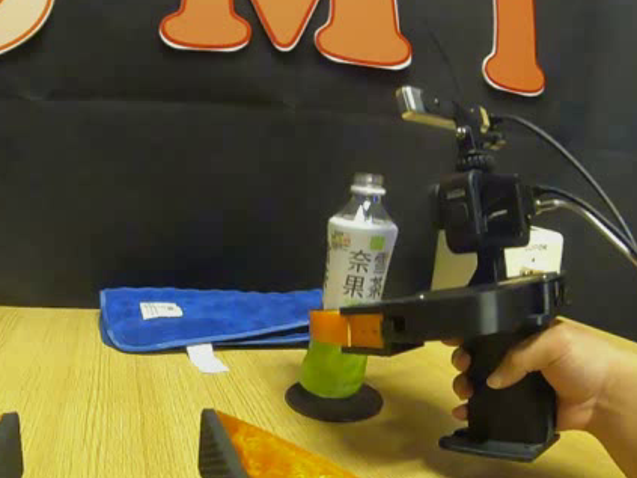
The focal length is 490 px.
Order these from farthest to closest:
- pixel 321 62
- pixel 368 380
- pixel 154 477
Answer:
1. pixel 321 62
2. pixel 368 380
3. pixel 154 477

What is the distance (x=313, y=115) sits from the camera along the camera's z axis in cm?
66.1

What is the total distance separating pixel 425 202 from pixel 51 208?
550mm

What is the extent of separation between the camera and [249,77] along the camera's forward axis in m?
0.614

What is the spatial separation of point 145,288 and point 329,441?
1.265 feet

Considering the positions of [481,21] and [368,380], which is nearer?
[368,380]

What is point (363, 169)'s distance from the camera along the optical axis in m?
0.707

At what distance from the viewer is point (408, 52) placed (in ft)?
2.223

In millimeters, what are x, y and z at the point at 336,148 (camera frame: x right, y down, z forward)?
(31, -143, 686)

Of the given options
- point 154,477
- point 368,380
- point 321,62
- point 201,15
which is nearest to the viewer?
point 154,477

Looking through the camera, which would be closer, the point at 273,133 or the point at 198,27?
the point at 198,27

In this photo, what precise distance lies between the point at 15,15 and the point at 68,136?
0.206m

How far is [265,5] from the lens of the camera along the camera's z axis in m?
0.593

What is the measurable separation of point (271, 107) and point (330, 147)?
0.345ft

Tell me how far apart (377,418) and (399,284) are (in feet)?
1.233

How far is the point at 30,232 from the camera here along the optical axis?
0.555 m

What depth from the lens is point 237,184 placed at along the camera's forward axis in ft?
2.127

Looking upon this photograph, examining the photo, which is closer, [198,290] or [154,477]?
[154,477]

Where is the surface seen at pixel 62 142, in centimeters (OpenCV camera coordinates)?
(-32.1, -14.4, 54.1)

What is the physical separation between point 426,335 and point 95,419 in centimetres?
27.6

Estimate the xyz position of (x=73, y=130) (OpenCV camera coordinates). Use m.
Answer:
(-0.307, -0.162, 0.543)

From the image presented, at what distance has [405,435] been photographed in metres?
0.389

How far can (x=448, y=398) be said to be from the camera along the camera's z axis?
46.1 cm
